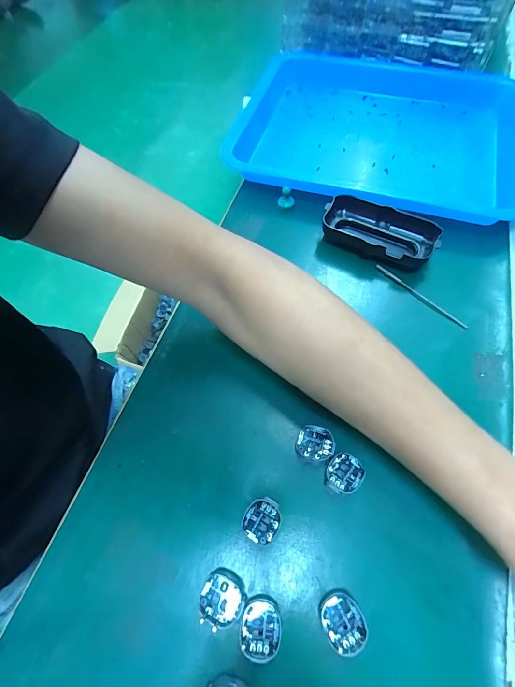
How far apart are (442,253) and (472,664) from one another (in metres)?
0.323

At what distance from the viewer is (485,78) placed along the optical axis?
41.0 cm

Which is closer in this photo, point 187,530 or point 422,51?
point 187,530

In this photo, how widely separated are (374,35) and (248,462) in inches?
23.48

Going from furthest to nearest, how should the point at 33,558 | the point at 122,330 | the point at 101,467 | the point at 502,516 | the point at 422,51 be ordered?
the point at 122,330 → the point at 422,51 → the point at 33,558 → the point at 101,467 → the point at 502,516

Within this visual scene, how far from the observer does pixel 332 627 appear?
193 millimetres

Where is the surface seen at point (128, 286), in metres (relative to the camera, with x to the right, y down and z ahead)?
(-0.311, -0.138, 0.768)

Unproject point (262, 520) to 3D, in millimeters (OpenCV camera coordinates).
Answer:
(3, 120, 218)

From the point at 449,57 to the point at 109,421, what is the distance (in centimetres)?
68.0

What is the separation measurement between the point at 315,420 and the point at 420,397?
86 millimetres

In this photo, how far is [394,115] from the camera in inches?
17.05

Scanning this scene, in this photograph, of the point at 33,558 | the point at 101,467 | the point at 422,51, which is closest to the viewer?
the point at 101,467

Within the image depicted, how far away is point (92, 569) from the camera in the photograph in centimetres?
21.8

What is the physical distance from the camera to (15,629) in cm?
20.5

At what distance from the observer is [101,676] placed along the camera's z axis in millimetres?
194

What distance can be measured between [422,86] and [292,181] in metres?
0.279

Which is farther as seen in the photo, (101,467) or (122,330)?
(122,330)

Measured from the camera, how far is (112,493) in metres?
0.236

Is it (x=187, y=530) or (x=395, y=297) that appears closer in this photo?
(x=187, y=530)

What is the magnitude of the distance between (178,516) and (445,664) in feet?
0.605

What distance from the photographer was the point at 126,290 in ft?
2.535

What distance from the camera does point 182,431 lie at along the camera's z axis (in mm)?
257

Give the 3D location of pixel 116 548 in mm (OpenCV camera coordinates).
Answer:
(-98, 143, 223)
